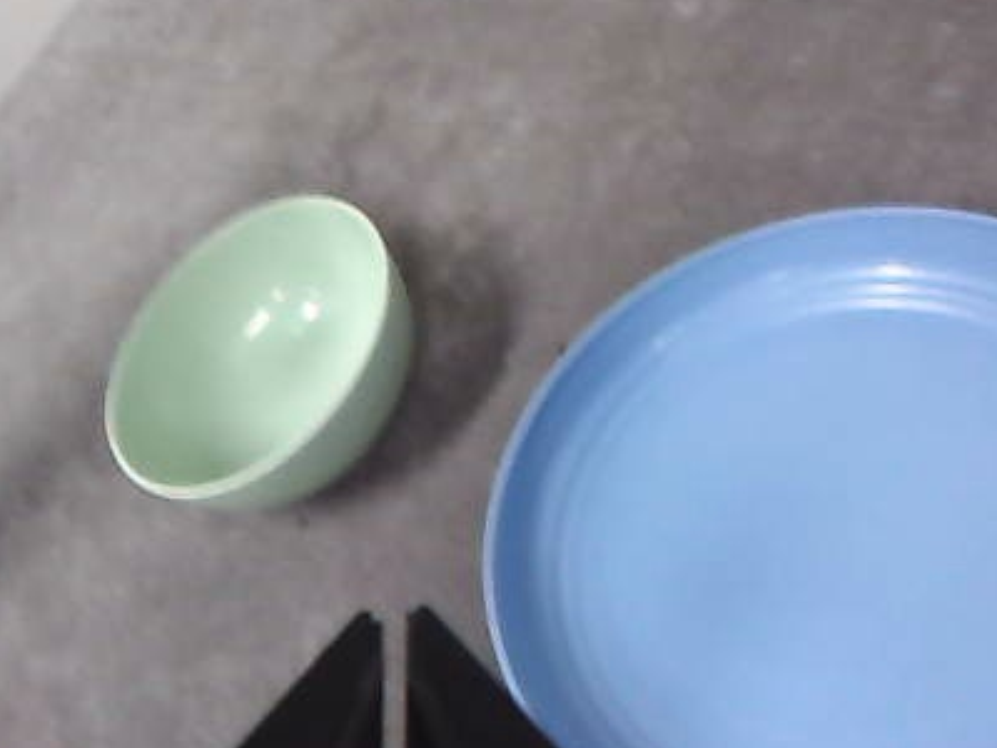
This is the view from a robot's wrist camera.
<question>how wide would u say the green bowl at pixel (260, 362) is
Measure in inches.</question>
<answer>5.1 in.</answer>
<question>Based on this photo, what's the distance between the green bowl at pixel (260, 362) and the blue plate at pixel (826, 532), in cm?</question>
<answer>25.6 cm.</answer>
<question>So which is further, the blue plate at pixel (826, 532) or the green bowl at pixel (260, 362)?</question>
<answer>The green bowl.</answer>
